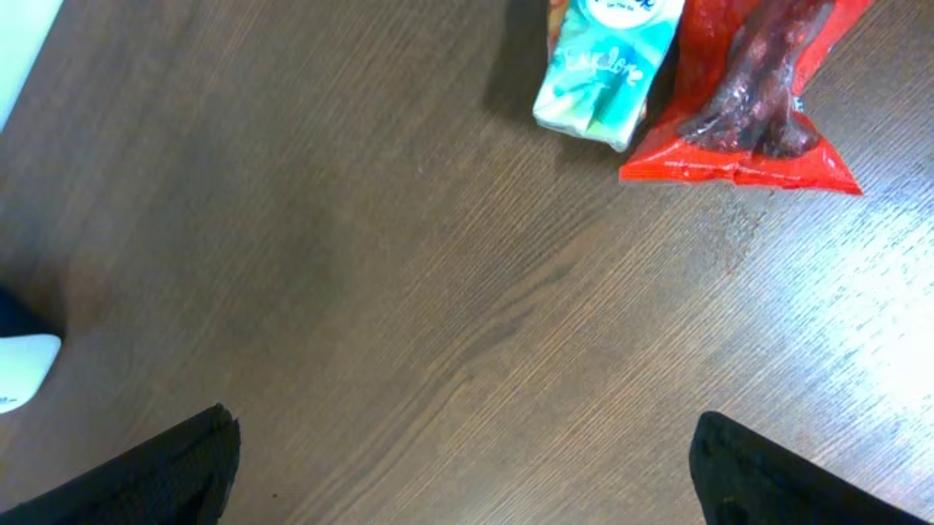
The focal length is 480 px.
As viewed by the camera, the gripper fingers sit, relative to the packet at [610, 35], on the left.
Looking at the image, the red pkt is positioned relative to the packet in this vertical direction: down.
The correct sideways move for the gripper to avoid the red pkt is to the left.
